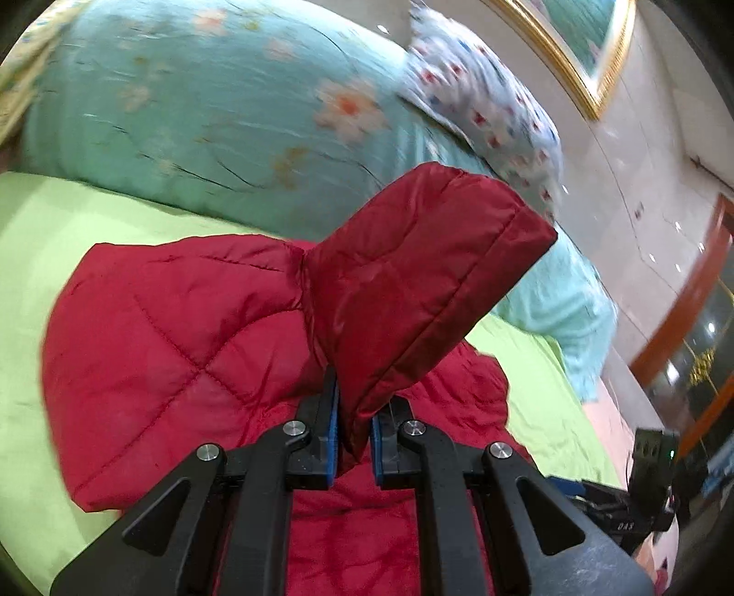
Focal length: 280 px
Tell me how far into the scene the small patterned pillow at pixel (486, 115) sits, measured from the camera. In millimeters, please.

Around 371 mm

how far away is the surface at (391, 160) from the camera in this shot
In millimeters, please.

Around 367 mm

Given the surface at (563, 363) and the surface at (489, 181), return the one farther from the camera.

The surface at (563, 363)

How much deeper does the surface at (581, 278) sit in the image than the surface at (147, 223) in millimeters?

Around 436 mm

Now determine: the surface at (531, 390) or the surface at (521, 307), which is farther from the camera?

The surface at (521, 307)

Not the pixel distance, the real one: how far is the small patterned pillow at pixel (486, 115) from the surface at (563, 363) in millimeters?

Around 768 mm

